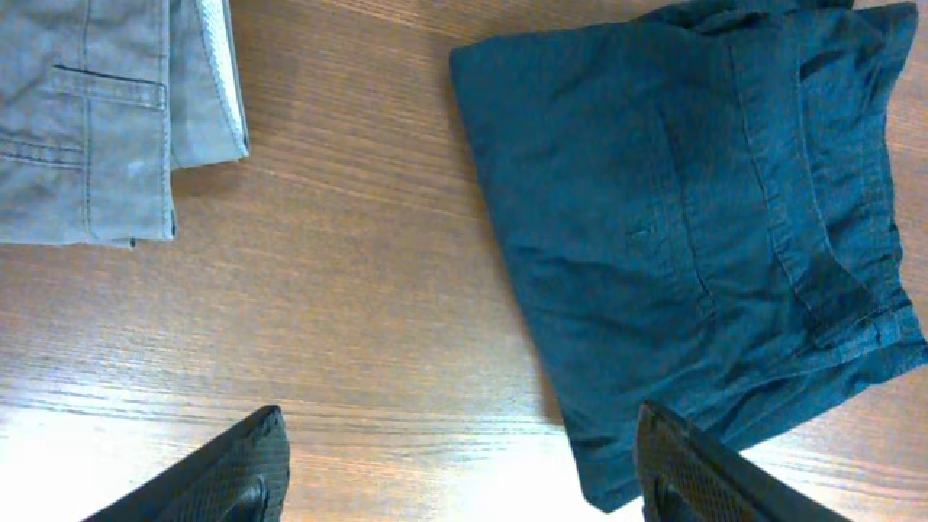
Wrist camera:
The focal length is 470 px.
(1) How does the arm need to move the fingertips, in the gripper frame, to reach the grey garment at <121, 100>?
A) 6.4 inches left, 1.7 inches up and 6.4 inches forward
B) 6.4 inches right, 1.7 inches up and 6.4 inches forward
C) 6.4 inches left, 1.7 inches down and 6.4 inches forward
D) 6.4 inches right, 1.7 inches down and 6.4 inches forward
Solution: A
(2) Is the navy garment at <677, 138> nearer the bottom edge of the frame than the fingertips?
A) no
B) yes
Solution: A
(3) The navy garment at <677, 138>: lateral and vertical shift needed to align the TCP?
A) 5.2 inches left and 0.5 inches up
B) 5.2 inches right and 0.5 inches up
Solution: B
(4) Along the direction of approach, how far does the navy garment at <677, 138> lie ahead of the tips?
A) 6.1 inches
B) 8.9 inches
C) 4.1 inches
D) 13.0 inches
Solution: B
